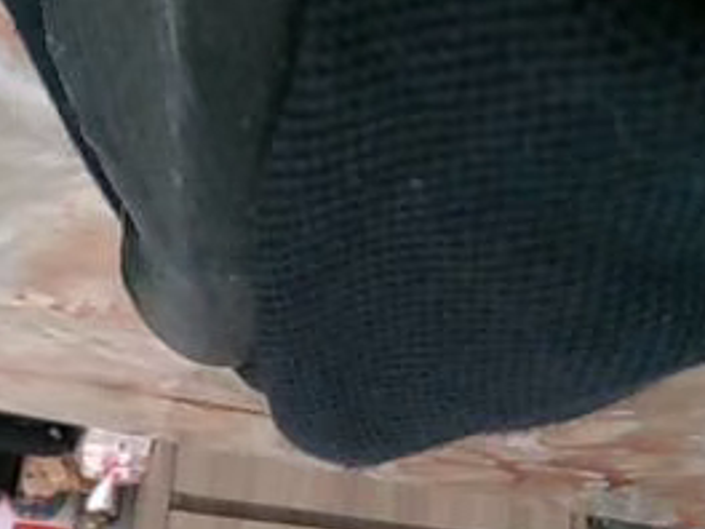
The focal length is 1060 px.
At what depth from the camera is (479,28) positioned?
0.07 m

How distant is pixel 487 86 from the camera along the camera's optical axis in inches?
2.99

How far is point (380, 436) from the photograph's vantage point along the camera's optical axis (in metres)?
0.08

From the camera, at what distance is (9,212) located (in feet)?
1.65

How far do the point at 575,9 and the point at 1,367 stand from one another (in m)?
0.73

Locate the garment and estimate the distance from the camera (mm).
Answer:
(594, 124), 75 mm

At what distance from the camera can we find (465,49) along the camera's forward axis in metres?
0.07

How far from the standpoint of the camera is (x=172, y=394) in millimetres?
762

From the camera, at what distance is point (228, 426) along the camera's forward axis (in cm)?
82.4

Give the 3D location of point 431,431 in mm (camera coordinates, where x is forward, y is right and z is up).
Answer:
(83, 6, -13)

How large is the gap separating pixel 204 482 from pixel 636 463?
0.62m

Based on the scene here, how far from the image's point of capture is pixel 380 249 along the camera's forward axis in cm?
7.2

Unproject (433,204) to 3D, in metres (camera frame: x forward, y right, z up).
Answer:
(0.076, 0.006, 0.004)

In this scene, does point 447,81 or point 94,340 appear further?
point 94,340

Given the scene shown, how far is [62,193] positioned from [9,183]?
0.077ft

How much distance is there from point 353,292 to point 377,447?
21mm
